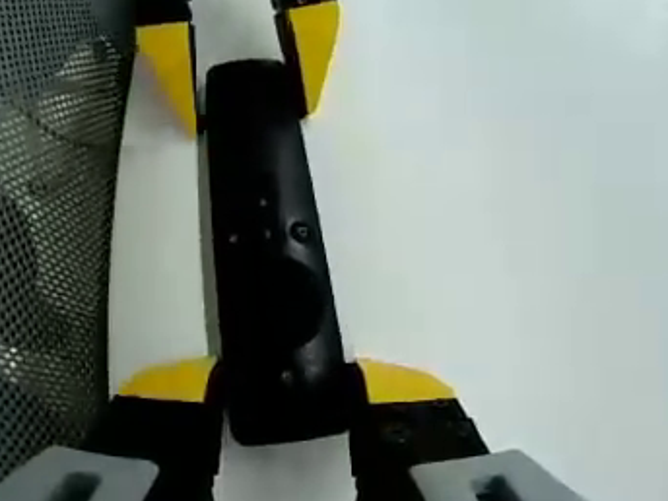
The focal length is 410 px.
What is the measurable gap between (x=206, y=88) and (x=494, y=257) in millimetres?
137

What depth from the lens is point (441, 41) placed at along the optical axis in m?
0.202

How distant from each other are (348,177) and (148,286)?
0.286 ft

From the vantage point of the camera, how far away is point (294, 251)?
13.2 cm

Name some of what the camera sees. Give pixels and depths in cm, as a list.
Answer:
- table (560, 156): 18.1 cm

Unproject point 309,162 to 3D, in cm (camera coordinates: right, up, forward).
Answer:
(-1.0, 3.6, 16.2)

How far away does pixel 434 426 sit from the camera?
8.1 cm

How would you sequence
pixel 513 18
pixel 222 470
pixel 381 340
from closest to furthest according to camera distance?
pixel 222 470
pixel 381 340
pixel 513 18

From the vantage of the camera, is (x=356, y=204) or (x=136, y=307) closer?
(x=136, y=307)

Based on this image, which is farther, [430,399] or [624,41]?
[624,41]

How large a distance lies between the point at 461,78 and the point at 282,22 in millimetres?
103

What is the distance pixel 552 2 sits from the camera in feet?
0.797

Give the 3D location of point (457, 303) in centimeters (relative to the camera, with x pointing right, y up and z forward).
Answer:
(4.6, -2.1, 14.8)

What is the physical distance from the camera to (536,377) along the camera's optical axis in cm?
14.0

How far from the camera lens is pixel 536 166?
17.6cm

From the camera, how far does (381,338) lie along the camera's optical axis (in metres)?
0.140

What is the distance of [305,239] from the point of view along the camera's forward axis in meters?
0.136

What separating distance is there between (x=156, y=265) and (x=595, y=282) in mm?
182
